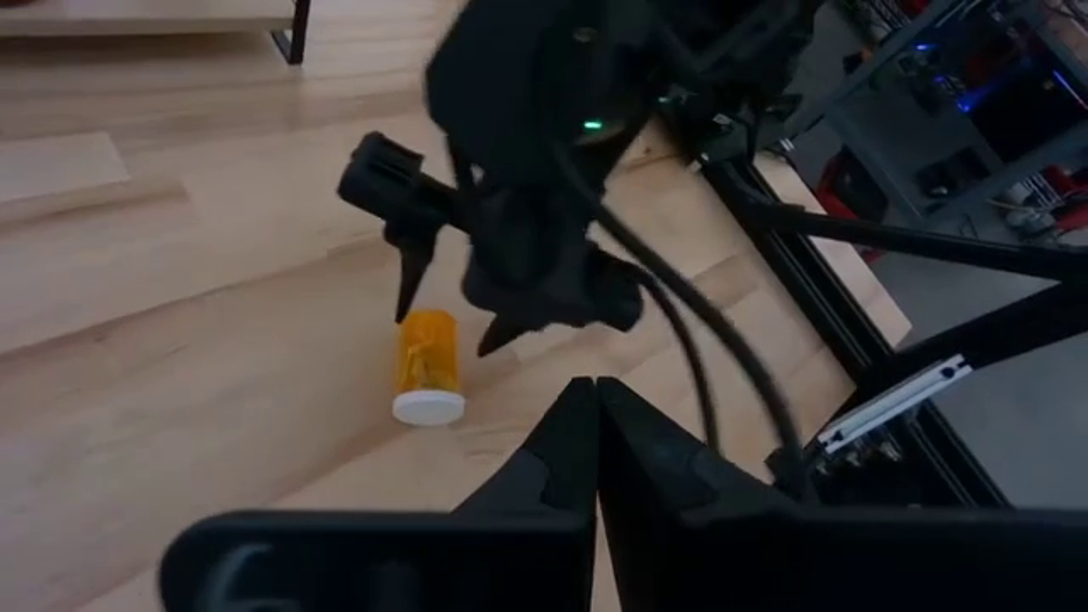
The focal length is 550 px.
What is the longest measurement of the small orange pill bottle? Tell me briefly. 77 millimeters.
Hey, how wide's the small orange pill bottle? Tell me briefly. Around 38 millimeters across.
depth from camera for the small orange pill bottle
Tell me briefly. Approximately 344 millimeters.
